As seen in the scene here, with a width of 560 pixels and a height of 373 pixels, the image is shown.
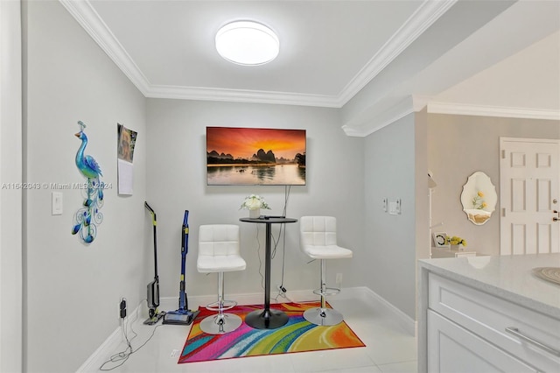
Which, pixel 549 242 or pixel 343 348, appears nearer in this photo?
pixel 343 348

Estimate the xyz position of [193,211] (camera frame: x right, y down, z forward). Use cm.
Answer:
(-101, 29, 314)

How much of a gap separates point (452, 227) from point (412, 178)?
1.56m

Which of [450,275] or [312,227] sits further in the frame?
[312,227]

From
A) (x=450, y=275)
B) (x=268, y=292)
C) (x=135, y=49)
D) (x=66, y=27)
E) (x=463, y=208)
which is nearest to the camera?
(x=450, y=275)

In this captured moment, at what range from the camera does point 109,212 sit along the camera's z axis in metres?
2.18

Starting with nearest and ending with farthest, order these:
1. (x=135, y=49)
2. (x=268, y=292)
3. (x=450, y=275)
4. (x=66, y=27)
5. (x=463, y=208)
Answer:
(x=450, y=275)
(x=66, y=27)
(x=135, y=49)
(x=268, y=292)
(x=463, y=208)

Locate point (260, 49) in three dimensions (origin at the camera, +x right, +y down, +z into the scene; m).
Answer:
(-0.15, -1.05, 2.06)

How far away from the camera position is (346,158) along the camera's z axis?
3.46 m

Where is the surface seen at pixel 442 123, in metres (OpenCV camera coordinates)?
(2.12, -0.82, 3.51)

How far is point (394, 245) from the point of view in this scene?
280 centimetres

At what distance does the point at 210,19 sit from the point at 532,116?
4463 millimetres

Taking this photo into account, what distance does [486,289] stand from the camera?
0.97 metres

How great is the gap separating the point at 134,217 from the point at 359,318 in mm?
2542

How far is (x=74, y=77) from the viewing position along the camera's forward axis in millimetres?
1723

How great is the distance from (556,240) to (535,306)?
4.33m

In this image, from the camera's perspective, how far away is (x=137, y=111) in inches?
111

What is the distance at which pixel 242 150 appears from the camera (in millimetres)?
3180

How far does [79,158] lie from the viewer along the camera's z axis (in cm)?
175

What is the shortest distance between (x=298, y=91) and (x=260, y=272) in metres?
2.21

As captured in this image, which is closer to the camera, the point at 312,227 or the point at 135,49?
the point at 135,49

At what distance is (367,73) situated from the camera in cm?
262

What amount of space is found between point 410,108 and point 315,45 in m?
1.06
